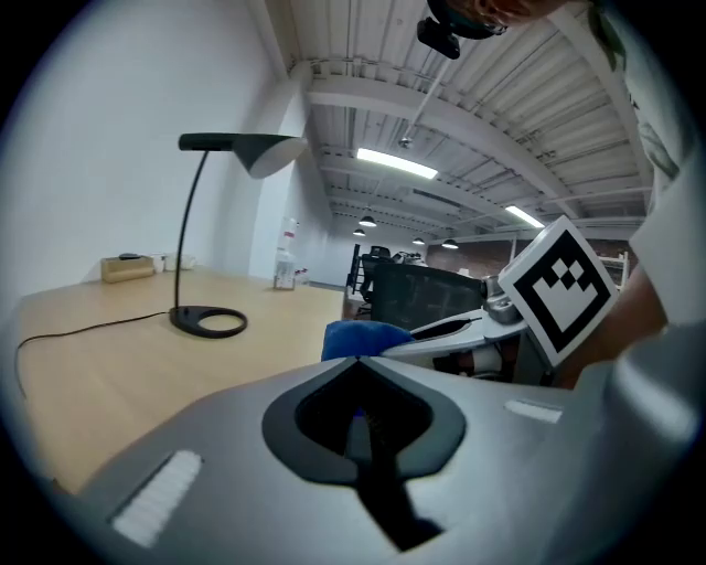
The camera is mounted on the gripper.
- From this vantage point, how far off is the cloth at x=364, y=336? Reply in plain English.
- The cloth at x=364, y=336 sits about 0.16 m away.
- How much is the distance from the cloth at x=364, y=336 to the surface at x=451, y=258? Reply in plain English.
- Around 5.69 m, point to point.
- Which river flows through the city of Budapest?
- The Danube flows through Budapest.
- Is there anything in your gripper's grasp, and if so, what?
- Nothing that can be seen
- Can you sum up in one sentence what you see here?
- A black desk lamp stands on a light wooden table in a large white room with an arched, ribbed ceiling, with a person and a black-and-white marker off to the right.
- depth of the surface at x=220, y=258
Reply in plain English.
- About 1.12 m from the camera.
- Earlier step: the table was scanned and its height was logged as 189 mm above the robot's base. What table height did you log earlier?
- The table height was logged as 189 mm above the base.
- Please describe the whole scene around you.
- A light wooden table against a white wall holds a black lamp, a clear bottle and a few small items. Beyond it are dark office chairs under hanging lamps and bright ceiling lights. On the right, part of a person is visible near a black-and-white square marker, and something blue lies just past the table's edge.
